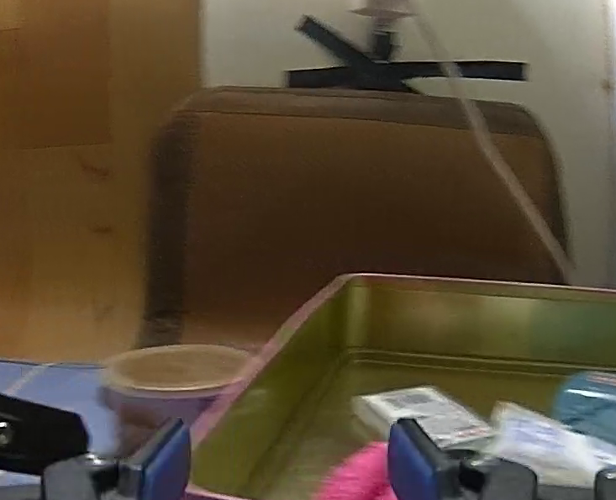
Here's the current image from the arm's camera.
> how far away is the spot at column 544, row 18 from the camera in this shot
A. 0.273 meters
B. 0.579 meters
B
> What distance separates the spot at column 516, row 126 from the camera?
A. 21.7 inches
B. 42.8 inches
A
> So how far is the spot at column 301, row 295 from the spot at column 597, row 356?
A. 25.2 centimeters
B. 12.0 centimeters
A
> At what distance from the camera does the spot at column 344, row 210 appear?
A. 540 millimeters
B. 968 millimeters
A
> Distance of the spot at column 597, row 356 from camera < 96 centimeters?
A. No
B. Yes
B
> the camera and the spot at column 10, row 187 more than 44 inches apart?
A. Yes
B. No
B
